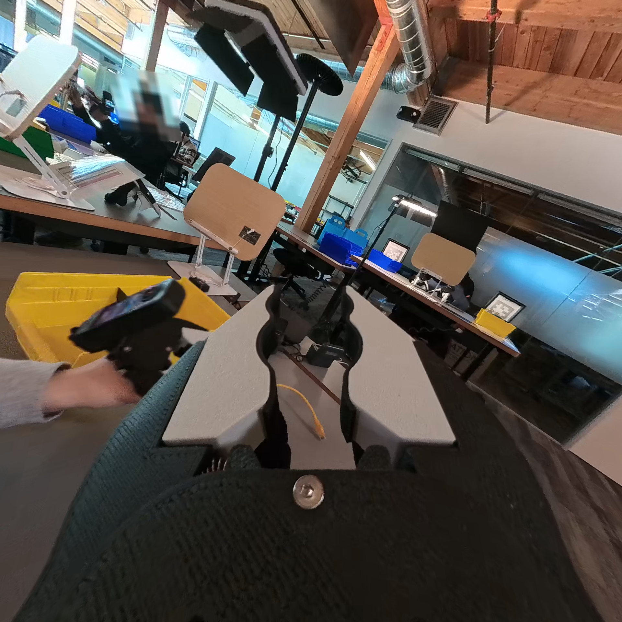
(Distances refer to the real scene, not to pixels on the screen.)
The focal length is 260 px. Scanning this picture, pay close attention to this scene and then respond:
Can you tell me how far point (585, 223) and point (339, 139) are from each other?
114.40 inches

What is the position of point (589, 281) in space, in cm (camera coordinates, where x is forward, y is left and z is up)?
(290.4, -309.9, 33.3)

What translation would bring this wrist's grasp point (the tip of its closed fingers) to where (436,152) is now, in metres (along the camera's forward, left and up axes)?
(3.433, -1.730, 2.170)

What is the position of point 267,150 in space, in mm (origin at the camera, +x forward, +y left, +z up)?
(978, 163, 601)

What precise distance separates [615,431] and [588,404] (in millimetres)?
316

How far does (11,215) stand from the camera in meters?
1.259

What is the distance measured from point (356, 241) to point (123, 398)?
95.77 inches

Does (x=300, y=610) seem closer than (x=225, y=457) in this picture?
Yes

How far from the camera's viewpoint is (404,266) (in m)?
3.740

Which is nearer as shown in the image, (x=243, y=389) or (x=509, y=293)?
(x=243, y=389)

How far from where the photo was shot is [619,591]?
1490 mm

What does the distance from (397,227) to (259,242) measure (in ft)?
11.998

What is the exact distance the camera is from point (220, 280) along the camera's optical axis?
0.976 meters

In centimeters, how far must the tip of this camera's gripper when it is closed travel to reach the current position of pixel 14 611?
36.4

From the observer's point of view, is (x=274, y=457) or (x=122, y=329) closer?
(x=122, y=329)

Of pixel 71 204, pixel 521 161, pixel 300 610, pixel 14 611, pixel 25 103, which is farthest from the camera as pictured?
pixel 521 161

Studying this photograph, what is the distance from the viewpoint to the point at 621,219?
2.765m

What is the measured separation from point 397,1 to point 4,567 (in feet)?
10.742

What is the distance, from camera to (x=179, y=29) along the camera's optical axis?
4.915 m

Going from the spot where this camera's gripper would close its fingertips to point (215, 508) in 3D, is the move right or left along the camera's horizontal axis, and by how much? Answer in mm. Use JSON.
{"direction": "left", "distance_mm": 17}

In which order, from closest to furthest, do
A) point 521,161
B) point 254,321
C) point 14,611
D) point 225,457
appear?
1. point 225,457
2. point 254,321
3. point 14,611
4. point 521,161

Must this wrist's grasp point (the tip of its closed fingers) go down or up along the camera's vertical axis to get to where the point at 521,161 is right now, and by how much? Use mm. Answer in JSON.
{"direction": "up", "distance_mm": 1769}

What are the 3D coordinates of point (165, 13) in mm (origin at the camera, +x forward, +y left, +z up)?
(4673, 2613, 5334)

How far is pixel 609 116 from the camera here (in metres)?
2.662

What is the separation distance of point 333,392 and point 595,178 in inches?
157.33

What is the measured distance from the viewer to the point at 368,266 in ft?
6.212

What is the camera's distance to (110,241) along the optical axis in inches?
32.30
